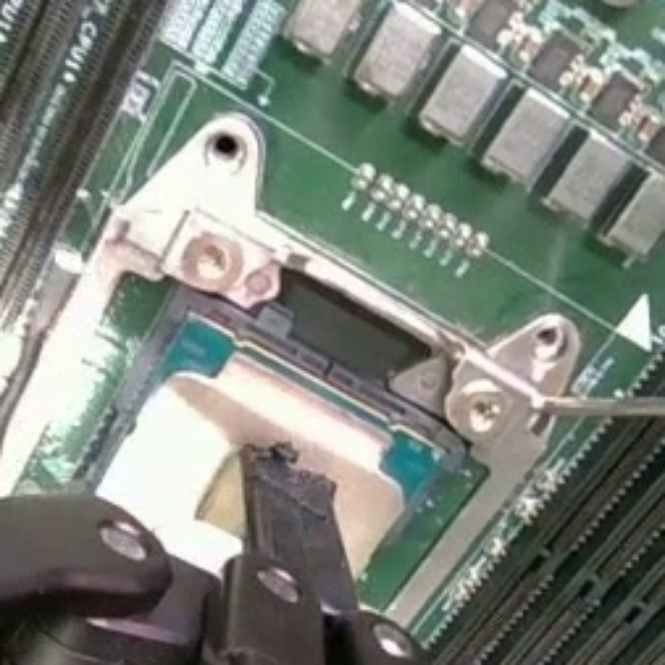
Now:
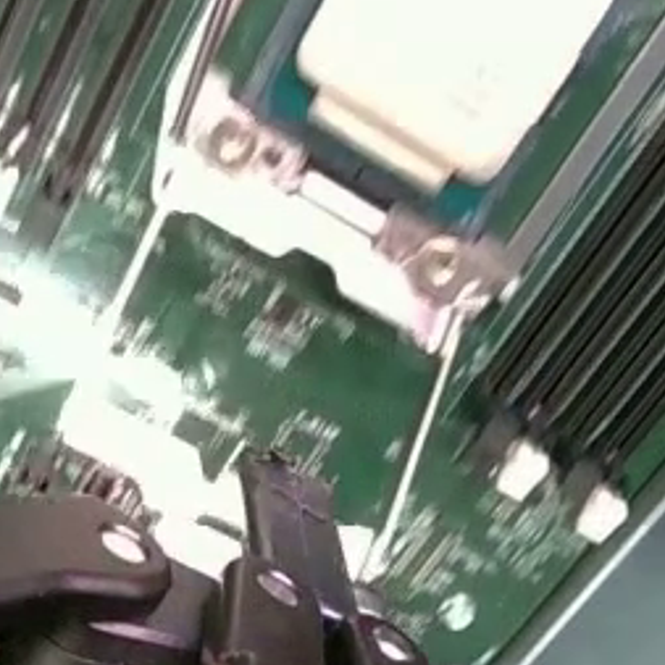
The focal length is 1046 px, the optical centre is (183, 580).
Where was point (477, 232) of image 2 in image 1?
out of view
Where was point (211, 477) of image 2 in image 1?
out of view
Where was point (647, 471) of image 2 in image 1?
out of view
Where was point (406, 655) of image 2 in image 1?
on the gripper
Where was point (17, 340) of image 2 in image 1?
out of view
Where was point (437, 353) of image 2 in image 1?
out of view
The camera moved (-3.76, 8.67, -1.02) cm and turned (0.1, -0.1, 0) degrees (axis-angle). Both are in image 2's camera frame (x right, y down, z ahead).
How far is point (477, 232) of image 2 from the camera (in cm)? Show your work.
Same point in image 1: out of view, so can't triangulate
Depth ~ 19.6 cm
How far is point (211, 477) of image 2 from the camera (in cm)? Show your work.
Same point in image 1: out of view, so can't triangulate
Depth ~ 22.8 cm
